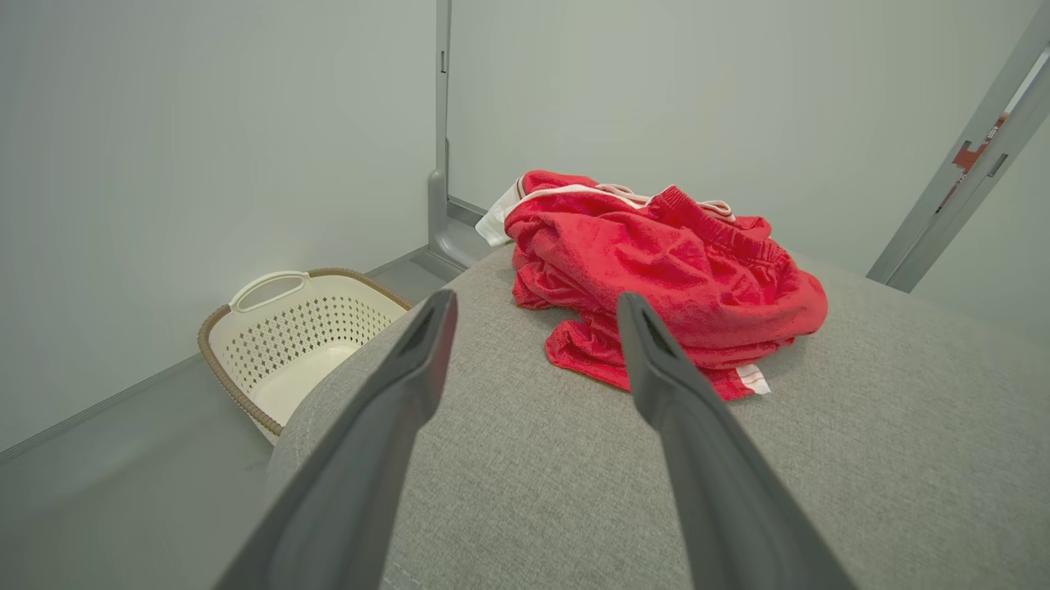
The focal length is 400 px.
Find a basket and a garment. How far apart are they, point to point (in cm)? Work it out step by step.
Basket: pixel (275, 342), depth ≈ 65.9 cm
Garment: pixel (607, 240), depth ≈ 27.5 cm
Gap across the image ≈ 48.7 cm
Depth gap = 65.9 - 27.5 = 38.4 cm
Straight-line distance = sqrt(gap across the image^2 + depth gap^2) = sqrt(48.7^2 + 38.4^2) = 62.0 cm
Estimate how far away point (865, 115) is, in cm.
59.5
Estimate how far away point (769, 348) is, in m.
0.26
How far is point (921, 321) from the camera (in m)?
0.35
